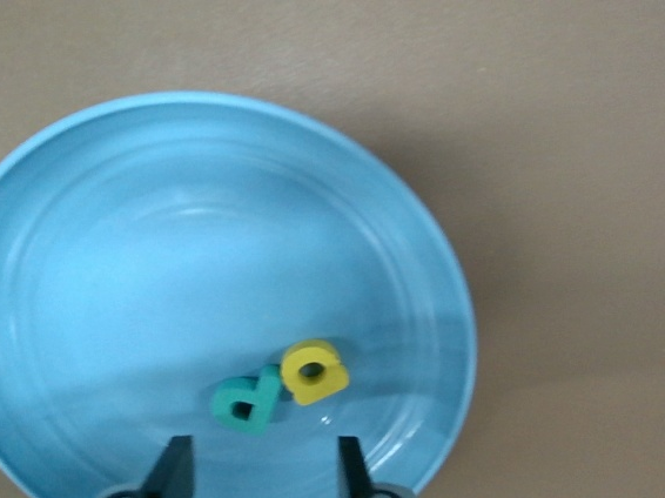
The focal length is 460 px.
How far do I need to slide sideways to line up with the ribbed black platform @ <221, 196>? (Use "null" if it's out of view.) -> null
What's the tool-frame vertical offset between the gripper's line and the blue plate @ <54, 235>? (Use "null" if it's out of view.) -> 8.1 cm up.
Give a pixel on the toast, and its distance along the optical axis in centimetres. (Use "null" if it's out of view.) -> null
